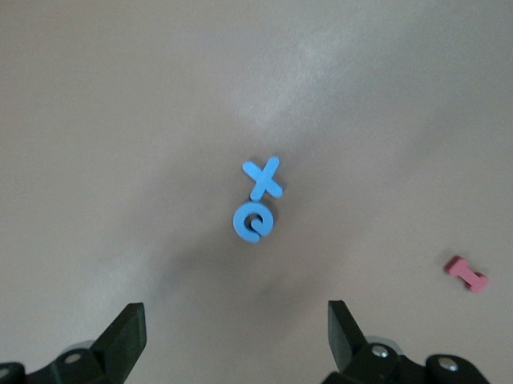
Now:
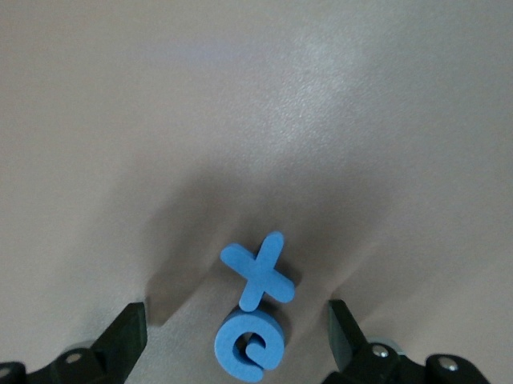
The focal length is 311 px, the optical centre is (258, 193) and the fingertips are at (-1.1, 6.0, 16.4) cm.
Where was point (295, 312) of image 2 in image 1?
[281, 206]
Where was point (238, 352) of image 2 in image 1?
[246, 224]
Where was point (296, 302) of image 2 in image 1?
[283, 201]
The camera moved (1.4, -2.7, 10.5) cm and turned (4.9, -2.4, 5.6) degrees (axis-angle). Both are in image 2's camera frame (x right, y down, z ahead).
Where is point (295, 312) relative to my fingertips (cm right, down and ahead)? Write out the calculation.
Match in image 1: (281, 206)
Lens distortion: small
Corrected for the turn = (281, 206) rotated by (-4.9, 2.4, -5.6) degrees = (297, 230)
Parallax in y = 230 - 312 = -82 px
Pixels from centre = 230 - 193 = 37 px
Depth = (focal length · move down - pixels from centre · move ahead) / parallax = (311 · (-2.7) - 37 · 10.5) / (-82) = (-839.7 - 388.5) / (-82) = -1228.2 / (-82) = 15.0 cm
Right of the camera = (x - centre x) · depth / focal length = (295 - 258) · 15.0 / 311 = 1.8 cm
Down from the camera = (y - centre y) · depth / focal length = (312 - 193) · 15.0 / 311 = 5.7 cm
Offset = (right, down, depth) - fingertips = (1.8, 5.7, 15.0) - (-1.1, 6.0, 16.4) = (2.9, -0.3, -1.4) cm
Would closing now pinch that exact spot? maybe
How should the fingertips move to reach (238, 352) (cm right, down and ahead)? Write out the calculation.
Match in image 1: (246, 224)
Lens distortion: small
Corrected for the turn = (246, 224) rotated by (-4.9, 2.4, -5.6) degrees = (263, 251)
Parallax in y = 251 - 352 = -101 px
Pixels from centre = 251 - 193 = 58 px
Depth = (focal length · move down - pixels from centre · move ahead) / parallax = (311 · (-2.7) - 58 · 10.5) / (-101) = (-839.7 - 609) / (-101) = -1448.7 / (-101) = 14.3 cm
Right of the camera = (x - centre x) · depth / focal length = (238 - 258) · 14.3 / 311 = -0.9 cm
Down from the camera = (y - centre y) · depth / focal length = (352 - 193) · 14.3 / 311 = 7.3 cm
Offset = (right, down, depth) - fingertips = (-0.9, 7.3, 14.3) - (-1.1, 6.0, 16.4) = (0.2, 1.3, -2.1) cm
Would closing now pinch that exact spot? maybe
